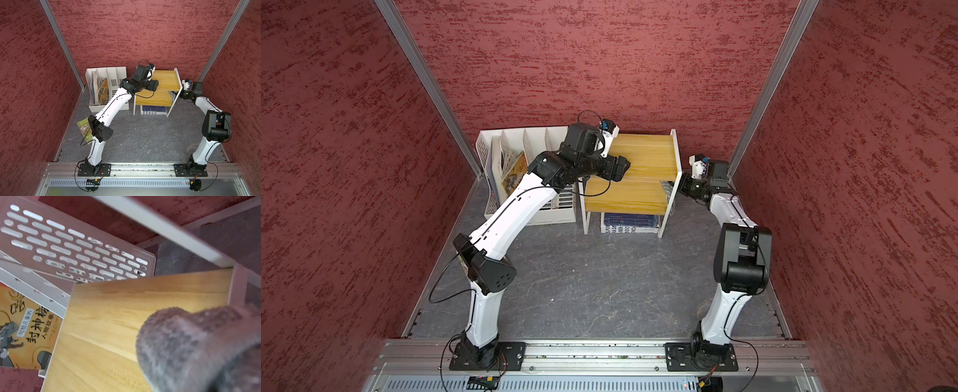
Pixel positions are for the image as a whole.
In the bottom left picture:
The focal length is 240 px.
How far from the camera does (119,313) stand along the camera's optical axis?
8.93 inches

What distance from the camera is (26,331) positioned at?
23.81 inches

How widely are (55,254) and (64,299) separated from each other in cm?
10.4

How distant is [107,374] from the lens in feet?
0.704

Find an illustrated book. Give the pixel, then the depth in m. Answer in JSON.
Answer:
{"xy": [12, 338], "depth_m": 0.598}

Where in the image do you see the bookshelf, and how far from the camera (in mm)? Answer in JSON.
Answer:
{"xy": [98, 364], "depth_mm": 235}

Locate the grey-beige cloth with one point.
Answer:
(240, 364)

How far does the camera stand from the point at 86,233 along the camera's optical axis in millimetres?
473

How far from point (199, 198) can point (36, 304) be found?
400 mm

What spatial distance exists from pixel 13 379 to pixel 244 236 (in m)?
0.806

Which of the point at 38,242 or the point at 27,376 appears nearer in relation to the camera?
the point at 38,242

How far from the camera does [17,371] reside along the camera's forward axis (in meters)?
0.890

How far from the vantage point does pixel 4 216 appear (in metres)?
0.422

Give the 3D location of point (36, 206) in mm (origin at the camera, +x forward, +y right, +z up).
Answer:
(443, -139, 132)

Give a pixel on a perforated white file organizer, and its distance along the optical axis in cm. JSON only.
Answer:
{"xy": [76, 245], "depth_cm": 46.1}

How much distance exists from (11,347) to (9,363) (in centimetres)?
3.1

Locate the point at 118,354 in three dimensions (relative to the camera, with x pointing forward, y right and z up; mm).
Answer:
(208, -6, -44)

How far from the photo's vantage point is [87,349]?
10.56 inches

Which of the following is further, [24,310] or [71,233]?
[24,310]

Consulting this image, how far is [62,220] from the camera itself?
1.502 ft

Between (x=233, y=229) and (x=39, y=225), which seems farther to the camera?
(x=39, y=225)
